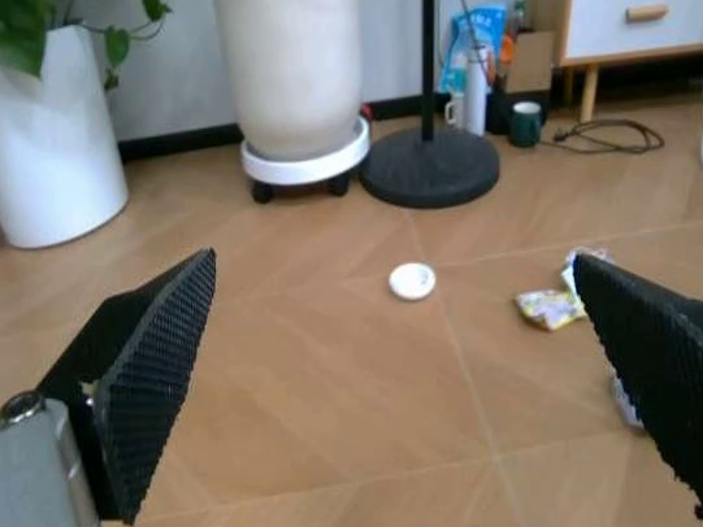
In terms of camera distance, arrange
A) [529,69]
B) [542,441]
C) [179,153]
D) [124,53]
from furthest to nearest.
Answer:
[179,153] → [529,69] → [124,53] → [542,441]

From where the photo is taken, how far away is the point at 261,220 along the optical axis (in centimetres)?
117.0

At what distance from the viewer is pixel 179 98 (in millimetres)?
1556

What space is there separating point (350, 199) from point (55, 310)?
2.492 feet

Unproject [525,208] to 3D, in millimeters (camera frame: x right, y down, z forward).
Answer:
(452, -108, 1080)

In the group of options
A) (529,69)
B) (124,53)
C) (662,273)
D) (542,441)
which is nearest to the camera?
(542,441)

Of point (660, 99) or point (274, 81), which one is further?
point (660, 99)

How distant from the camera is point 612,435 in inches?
23.99

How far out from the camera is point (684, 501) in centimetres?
53.6

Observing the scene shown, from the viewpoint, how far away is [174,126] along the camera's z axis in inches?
62.68

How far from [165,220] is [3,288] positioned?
0.407m

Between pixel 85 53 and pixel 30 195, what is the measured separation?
1.065ft

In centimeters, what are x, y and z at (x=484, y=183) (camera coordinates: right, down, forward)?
(36.1, -16.4, 113.5)

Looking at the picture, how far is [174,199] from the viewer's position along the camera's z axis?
4.322 ft

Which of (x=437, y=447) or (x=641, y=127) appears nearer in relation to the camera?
(x=437, y=447)

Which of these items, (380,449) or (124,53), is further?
(124,53)

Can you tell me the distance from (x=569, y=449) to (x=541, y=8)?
1216 millimetres

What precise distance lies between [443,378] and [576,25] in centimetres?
105.9

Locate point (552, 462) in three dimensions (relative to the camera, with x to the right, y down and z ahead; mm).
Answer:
(284, 211, 588)

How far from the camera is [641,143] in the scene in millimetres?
1287

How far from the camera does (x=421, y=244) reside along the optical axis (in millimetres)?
1003

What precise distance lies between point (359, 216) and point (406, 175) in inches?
6.48

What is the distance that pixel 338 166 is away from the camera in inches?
46.02
